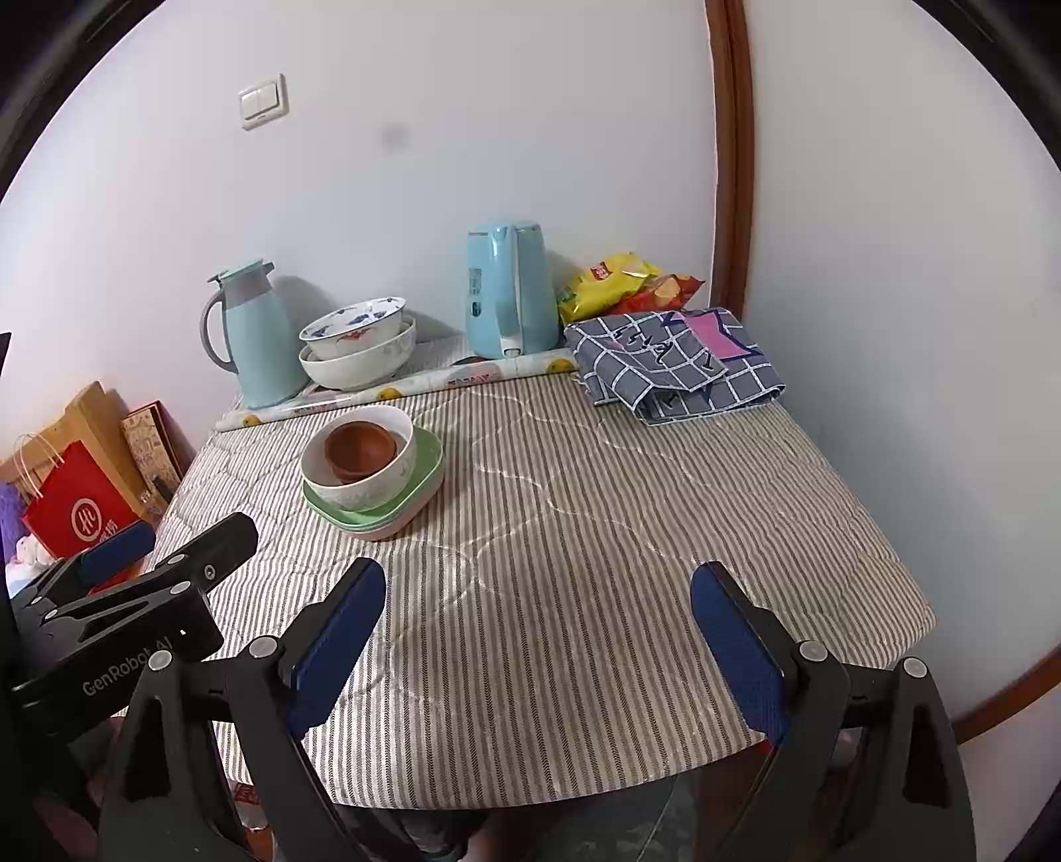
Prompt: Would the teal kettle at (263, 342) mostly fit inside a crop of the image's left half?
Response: Yes

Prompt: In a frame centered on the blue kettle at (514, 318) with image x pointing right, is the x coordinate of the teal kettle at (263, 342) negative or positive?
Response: Negative

